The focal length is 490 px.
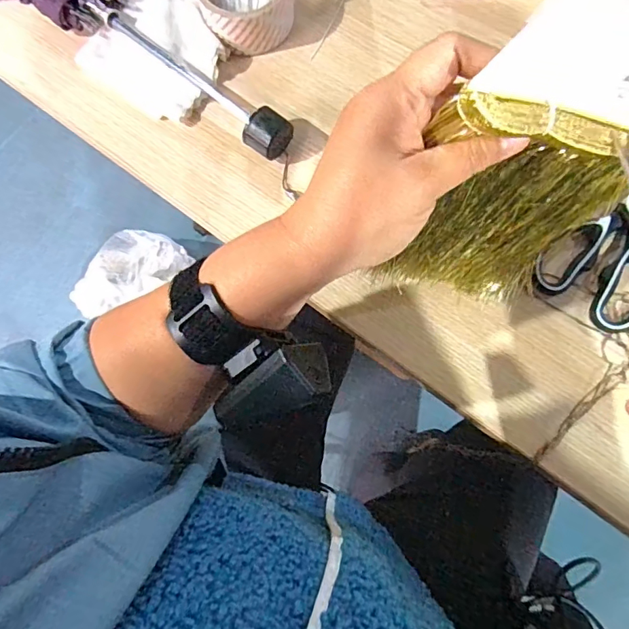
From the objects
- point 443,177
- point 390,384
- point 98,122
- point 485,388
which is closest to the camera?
point 443,177

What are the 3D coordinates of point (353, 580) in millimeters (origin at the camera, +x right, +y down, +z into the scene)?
(19, 128, 249)

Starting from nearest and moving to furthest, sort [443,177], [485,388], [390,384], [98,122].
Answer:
[443,177] < [485,388] < [98,122] < [390,384]

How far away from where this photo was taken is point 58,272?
125.8 cm

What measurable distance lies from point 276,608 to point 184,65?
1.455 ft

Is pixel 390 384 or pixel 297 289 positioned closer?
pixel 297 289

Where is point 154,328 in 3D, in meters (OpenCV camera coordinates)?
(-0.088, 0.007, 0.269)

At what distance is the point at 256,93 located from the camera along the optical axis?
1.505 ft

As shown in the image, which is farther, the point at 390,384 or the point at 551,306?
the point at 390,384

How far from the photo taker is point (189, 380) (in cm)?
27.9

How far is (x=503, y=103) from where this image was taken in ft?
0.699

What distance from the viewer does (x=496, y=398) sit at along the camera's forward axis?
397mm

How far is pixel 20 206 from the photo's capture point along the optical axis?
48.36 inches

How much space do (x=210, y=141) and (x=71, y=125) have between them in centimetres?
13.9

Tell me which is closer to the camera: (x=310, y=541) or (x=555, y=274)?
(x=310, y=541)

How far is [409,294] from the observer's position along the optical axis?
41.3 cm

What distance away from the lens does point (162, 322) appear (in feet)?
0.878

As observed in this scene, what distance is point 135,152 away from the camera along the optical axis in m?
0.449

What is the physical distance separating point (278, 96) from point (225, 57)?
0.210 feet

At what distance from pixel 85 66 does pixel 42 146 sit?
91.0cm

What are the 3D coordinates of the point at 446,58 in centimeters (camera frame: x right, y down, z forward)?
(6.2, -12.0, 22.1)

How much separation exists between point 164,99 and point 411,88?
314 millimetres

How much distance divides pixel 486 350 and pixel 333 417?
2.375 ft
